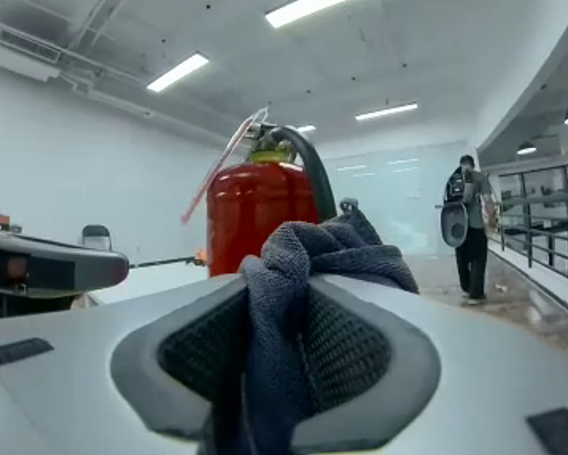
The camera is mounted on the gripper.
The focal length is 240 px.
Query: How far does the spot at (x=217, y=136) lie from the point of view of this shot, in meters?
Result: 4.969 meters
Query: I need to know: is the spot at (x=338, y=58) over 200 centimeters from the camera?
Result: yes
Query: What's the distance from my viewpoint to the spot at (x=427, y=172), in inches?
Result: 182.7 inches
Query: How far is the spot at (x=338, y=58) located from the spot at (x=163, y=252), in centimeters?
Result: 497.8 centimeters
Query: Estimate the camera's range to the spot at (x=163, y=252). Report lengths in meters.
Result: 4.604 meters
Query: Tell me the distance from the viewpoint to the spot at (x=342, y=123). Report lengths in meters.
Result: 5.597 meters
